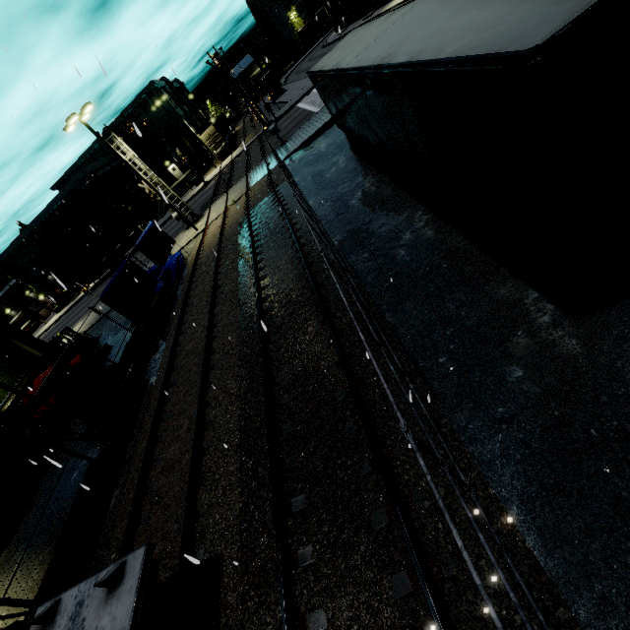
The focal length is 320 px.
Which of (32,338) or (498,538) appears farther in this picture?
(32,338)

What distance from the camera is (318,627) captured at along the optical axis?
13.9 ft

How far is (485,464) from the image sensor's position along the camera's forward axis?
4367mm

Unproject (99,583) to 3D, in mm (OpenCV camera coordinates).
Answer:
(-3219, 4015, 4715)

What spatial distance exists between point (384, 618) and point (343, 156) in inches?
710

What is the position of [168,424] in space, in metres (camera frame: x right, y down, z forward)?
(-4.51, 3.39, 9.73)

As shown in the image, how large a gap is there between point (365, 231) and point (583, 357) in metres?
7.21

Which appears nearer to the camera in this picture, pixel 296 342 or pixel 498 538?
pixel 498 538

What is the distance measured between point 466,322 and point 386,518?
3843mm

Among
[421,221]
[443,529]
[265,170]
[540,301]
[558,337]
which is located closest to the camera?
[443,529]

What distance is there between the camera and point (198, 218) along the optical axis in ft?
91.4

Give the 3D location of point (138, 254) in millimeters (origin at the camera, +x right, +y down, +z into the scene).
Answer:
(-22893, -7844, 40812)

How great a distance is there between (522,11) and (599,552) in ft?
19.7

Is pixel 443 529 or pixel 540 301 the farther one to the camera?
pixel 540 301

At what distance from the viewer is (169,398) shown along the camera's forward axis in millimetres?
10688

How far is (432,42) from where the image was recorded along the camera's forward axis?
5.05 m

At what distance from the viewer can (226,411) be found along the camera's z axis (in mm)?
8469

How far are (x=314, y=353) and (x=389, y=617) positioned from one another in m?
4.83

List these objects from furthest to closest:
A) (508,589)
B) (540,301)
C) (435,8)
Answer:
(435,8)
(540,301)
(508,589)

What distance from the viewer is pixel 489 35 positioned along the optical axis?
375 centimetres

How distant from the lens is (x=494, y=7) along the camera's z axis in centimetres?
429

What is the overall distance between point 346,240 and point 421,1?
6328 mm

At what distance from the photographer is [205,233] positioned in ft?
75.9
